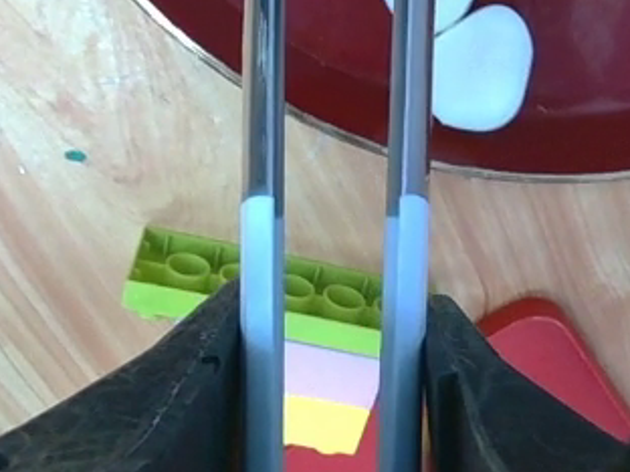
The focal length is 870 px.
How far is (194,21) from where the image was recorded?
0.723 ft

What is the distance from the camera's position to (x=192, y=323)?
0.13 m

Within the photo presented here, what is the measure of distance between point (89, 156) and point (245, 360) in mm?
154

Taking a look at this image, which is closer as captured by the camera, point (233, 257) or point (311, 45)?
point (311, 45)

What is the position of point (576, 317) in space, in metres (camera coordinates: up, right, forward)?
(-0.028, 0.090, 0.292)

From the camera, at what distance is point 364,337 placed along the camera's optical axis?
25.7cm

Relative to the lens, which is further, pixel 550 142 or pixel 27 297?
pixel 27 297

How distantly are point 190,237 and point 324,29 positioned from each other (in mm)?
80

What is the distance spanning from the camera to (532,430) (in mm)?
85

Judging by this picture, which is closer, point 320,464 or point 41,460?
point 41,460

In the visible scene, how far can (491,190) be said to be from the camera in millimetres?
268

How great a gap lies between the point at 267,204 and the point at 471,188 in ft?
0.51

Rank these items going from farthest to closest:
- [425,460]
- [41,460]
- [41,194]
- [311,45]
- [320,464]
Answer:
[320,464], [41,194], [311,45], [425,460], [41,460]

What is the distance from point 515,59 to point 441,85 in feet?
0.07

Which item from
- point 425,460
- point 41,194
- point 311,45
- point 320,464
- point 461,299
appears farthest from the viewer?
point 320,464

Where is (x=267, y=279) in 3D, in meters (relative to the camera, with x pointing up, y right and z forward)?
(-0.006, -0.006, 0.123)

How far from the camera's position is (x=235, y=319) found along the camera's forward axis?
129 millimetres

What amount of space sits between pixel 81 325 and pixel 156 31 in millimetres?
104

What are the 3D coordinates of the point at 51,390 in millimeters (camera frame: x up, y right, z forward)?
(-52, -89, 304)

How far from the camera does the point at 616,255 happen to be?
28.0 cm

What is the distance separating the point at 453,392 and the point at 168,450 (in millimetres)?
32

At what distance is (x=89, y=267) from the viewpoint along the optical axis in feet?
0.92

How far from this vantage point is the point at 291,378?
0.862 feet
